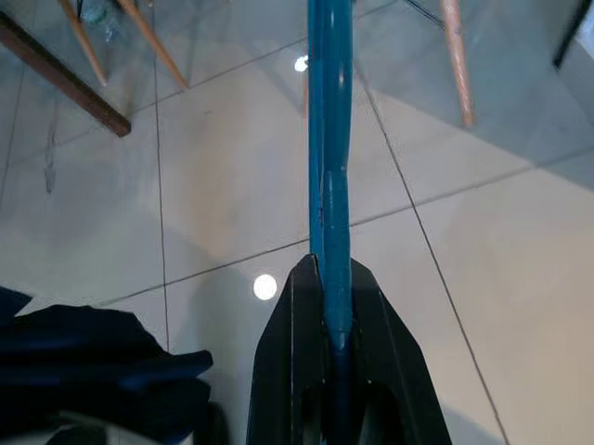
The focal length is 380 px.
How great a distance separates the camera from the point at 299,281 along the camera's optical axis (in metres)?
0.082

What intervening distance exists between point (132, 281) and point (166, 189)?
0.839 feet

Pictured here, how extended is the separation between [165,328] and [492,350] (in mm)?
704

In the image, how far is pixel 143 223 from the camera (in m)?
1.003

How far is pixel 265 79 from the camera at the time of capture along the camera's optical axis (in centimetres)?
102.9

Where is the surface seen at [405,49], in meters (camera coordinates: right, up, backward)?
(0.268, 0.422, -0.940)

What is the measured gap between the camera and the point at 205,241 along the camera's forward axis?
3.039ft

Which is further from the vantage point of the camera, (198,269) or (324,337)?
(198,269)

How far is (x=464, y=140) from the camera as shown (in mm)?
846

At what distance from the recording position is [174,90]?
44.33 inches

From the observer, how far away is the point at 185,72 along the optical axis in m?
1.133

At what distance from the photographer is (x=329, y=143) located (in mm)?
75

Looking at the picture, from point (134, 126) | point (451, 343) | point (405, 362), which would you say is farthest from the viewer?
point (134, 126)

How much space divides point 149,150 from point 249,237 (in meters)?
0.435

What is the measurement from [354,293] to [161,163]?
106.1 cm

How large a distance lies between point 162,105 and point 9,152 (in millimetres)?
611

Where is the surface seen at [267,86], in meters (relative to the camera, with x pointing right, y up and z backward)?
(-0.084, 0.355, -1.019)

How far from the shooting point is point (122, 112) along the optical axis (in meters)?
1.164

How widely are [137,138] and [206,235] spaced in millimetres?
416

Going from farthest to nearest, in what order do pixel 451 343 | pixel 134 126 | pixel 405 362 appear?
pixel 134 126 → pixel 451 343 → pixel 405 362

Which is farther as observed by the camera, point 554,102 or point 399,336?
point 554,102

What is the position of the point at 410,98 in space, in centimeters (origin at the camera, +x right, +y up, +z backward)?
(26.9, 28.5, -90.0)
